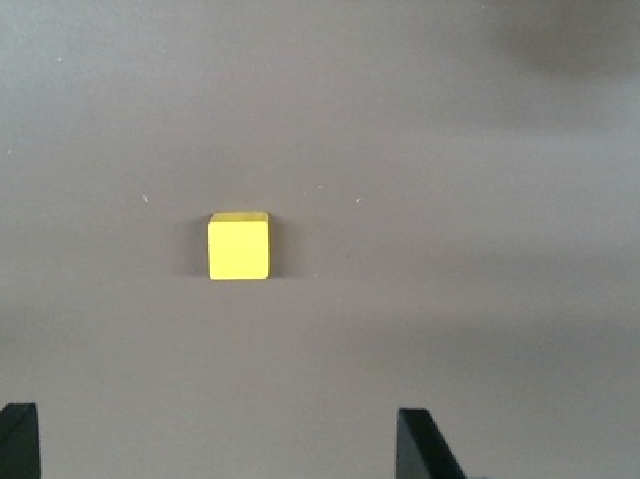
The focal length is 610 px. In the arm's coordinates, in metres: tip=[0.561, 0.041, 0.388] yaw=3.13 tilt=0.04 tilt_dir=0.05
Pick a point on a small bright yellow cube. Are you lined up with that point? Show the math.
Small bright yellow cube: at (238, 246)
Spot straight below the gripper: (265, 223)
Gap right in the image ≈ -0.022 m
Gap up in the image ≈ -0.019 m
Image right, in the arm's axes = (cos(yaw), sin(yaw)) = (cos(3.13), sin(3.13)) = (-1.000, 0.012)
Image up, in the arm's axes = (-sin(yaw), cos(yaw)) = (-0.012, -1.000)
Move = gap right × image right + gap up × image up = -0.022 × (-1.000, 0.012) + (-0.019) × (-0.012, -1.000) = (0.022, 0.019) m
Target = tip + move = (0.561, 0.041) + (0.022, 0.019) = (0.583, 0.060) m
Distance to move = √(0.022² + 0.019²) = 0.029 m
Lined up (within 0.02 m)? 0.029 ≥ 0.02, so no
